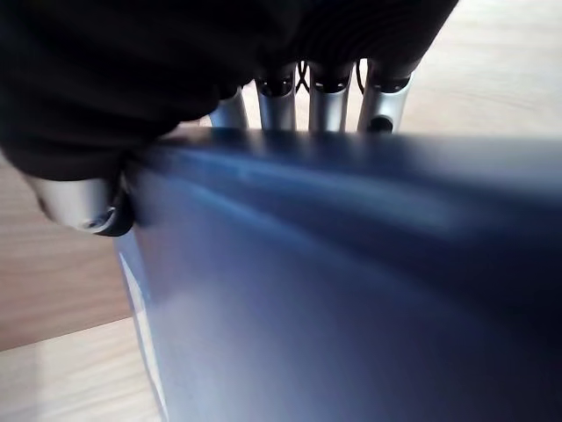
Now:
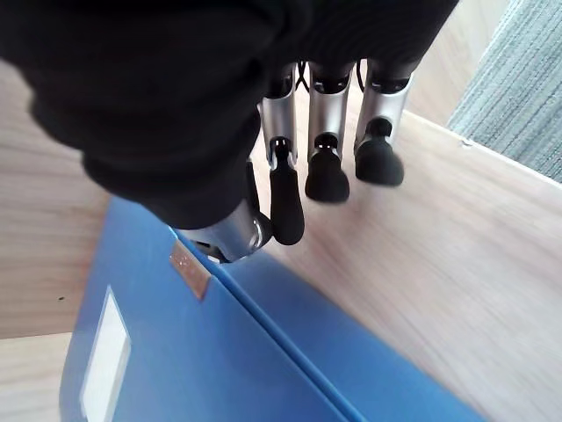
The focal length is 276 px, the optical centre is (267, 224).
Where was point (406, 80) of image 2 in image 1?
on the gripper
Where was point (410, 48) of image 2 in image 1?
on the gripper
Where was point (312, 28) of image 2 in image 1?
on the gripper
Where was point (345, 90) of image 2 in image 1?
on the gripper
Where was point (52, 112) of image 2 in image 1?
on the gripper
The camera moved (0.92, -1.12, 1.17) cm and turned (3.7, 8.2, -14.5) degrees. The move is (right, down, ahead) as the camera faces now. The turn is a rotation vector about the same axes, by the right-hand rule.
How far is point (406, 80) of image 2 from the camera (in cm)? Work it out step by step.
Same point in image 1: it moves with the camera, so can't triangulate
Depth by eye ≈ 10.7 cm
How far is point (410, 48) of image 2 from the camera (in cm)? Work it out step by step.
Same point in image 1: it moves with the camera, so can't triangulate
Depth by eye ≈ 7.1 cm
